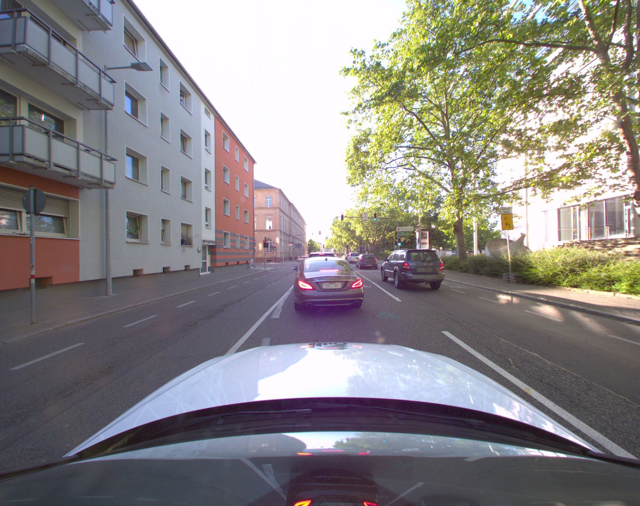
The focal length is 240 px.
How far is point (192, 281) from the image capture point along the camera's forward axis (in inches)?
551

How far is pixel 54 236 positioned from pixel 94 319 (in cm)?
387

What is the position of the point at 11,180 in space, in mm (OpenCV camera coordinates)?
(-8428, -1880, 6447)

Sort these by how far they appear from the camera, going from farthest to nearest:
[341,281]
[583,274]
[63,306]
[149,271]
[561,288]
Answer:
[149,271] > [561,288] > [583,274] > [63,306] > [341,281]

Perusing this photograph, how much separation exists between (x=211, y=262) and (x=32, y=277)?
11.4m

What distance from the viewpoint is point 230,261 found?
20846 mm

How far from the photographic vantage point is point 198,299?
28.8 feet

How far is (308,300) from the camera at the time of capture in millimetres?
5706

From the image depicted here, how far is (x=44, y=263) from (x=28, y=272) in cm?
44

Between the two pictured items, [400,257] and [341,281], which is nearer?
[341,281]

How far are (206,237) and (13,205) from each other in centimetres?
1029

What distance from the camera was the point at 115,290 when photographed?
32.2 ft

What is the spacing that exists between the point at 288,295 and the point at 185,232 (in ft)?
32.3

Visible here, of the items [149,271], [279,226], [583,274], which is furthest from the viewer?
[279,226]

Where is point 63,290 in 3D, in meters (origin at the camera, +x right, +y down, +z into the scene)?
(-8.60, 1.28, 7.90)

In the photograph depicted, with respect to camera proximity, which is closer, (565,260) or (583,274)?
(583,274)

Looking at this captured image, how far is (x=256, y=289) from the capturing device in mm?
11022

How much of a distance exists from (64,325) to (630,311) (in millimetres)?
13562

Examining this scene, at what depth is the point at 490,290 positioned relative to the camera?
9728 millimetres

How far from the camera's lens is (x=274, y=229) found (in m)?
44.6

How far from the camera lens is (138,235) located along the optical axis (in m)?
11.3

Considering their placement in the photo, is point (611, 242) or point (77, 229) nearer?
point (77, 229)

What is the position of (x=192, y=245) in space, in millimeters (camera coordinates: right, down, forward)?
(-8339, -388, 15107)
